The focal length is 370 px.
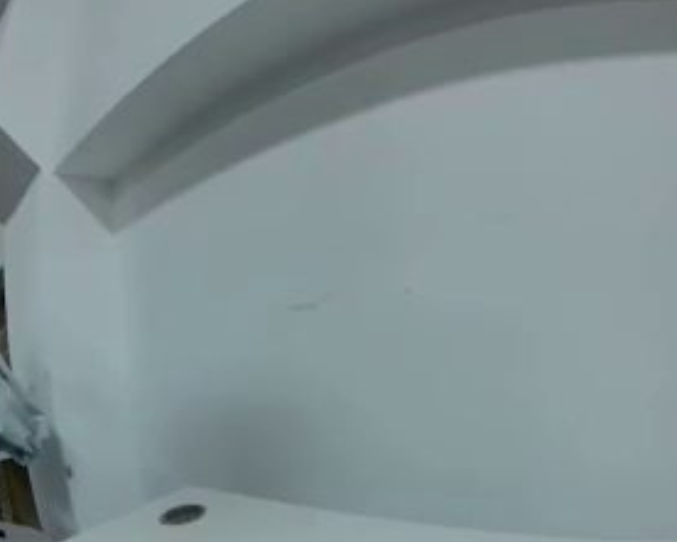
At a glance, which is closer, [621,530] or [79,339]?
[621,530]

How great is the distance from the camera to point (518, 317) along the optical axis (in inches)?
17.34

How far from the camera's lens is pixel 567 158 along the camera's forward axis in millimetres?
440

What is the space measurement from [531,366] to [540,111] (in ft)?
1.07

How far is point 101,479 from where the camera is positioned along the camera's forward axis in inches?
27.49

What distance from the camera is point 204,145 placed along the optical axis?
0.75 meters

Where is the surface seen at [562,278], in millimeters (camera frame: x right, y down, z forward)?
(269, -5, 422)

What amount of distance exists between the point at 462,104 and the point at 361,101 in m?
0.15

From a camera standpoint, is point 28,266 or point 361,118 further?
point 28,266

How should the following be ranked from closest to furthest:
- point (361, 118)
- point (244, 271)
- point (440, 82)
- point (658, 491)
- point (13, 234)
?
1. point (658, 491)
2. point (440, 82)
3. point (361, 118)
4. point (244, 271)
5. point (13, 234)

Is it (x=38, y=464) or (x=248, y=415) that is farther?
(x=38, y=464)

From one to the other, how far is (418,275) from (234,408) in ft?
1.36

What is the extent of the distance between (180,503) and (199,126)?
0.72m

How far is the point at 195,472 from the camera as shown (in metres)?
0.69

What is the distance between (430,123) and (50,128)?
875 millimetres

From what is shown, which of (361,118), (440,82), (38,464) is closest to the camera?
(440,82)

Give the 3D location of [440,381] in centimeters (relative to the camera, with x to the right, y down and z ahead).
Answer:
(13.9, 14.3, 47.5)

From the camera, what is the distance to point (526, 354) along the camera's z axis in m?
0.43

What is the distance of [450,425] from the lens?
0.46 m

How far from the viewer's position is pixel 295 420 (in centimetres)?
57.5

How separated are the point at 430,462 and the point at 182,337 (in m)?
0.55

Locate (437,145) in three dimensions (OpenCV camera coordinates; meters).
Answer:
(0.133, -0.175, 0.523)

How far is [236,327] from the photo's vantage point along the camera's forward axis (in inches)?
25.98
